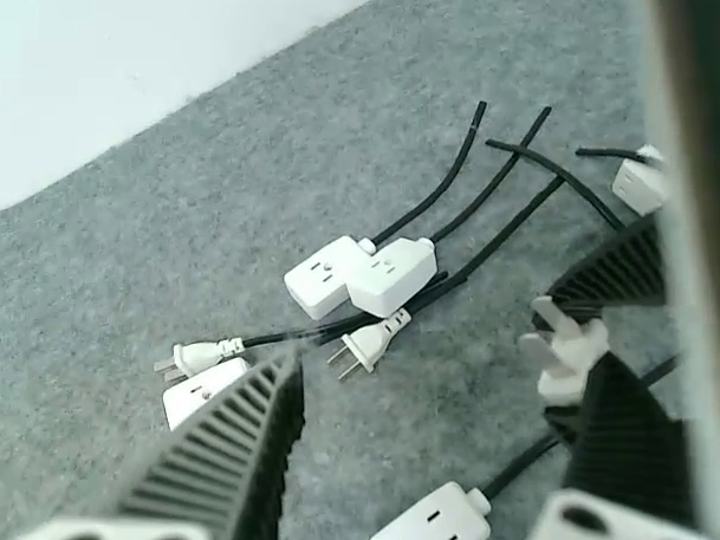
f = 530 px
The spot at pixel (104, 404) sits 31.8 cm from the camera.
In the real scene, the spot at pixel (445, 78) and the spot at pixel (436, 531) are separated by 30.4 cm, point to point.
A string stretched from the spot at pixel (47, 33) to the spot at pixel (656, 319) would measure 41.7 cm.
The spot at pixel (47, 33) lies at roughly 36.0 cm from the camera.
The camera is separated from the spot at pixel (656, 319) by 27.6 cm.
